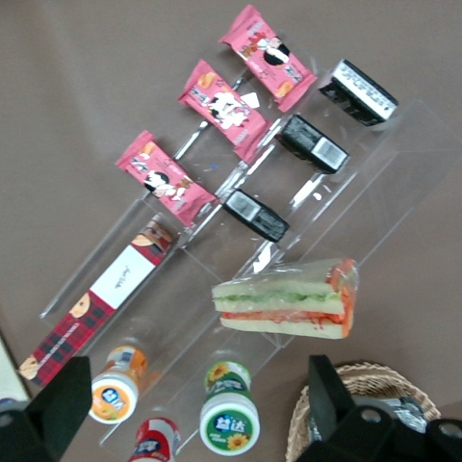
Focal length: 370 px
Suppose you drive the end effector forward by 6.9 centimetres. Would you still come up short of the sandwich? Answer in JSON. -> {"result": true}
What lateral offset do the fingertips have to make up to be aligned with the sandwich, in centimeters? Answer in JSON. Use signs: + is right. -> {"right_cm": 6.3}
